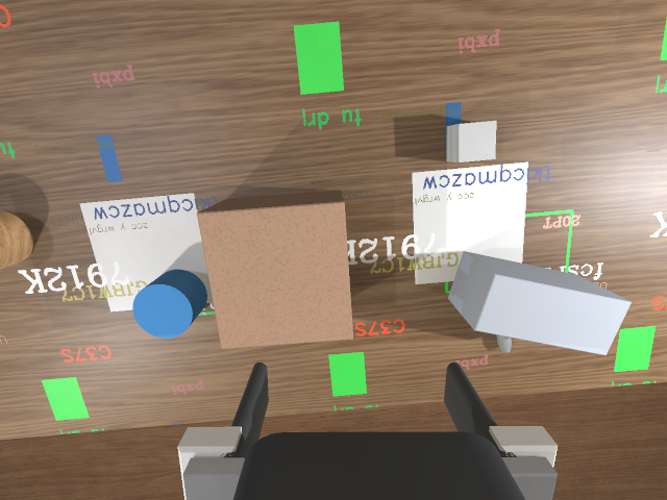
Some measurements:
[request] Are the gripper fingertips closer than 0.09 m to the block at (536, 304)?
[reply] no
[request] The plug at (504, 343) is on the left or the right of the end effector?
[reply] right
[request] wrist cam says up or down from the tool axis for the cube at (471, 142)?
[reply] up
